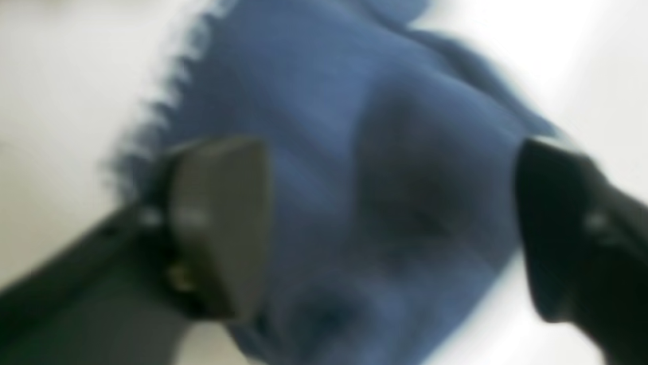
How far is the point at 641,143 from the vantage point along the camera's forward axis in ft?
0.745

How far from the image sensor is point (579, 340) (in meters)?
0.219

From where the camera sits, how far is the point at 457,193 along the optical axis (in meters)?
0.246

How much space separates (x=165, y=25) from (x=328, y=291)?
0.760 ft

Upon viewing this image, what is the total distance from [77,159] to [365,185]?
218mm

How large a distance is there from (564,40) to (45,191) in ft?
1.221

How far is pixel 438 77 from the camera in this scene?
260 mm

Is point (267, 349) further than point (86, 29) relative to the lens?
No

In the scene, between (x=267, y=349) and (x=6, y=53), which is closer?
(x=267, y=349)

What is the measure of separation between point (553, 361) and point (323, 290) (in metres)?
0.135

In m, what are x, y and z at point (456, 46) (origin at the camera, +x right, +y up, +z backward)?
(0.085, 0.086, -0.270)

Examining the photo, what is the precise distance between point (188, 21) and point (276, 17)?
0.249 feet

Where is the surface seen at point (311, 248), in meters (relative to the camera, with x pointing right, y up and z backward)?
(-0.006, -0.040, -0.266)

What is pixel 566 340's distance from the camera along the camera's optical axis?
22.1 cm

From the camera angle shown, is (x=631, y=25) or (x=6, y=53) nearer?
(x=631, y=25)

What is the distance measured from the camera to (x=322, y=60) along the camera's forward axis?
285mm

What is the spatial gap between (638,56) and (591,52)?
0.087 feet

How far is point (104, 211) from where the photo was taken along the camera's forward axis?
330 mm

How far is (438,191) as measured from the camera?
0.250 m

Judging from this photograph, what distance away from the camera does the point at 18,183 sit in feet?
1.171

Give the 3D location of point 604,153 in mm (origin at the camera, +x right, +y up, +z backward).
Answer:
(163, 17, -232)
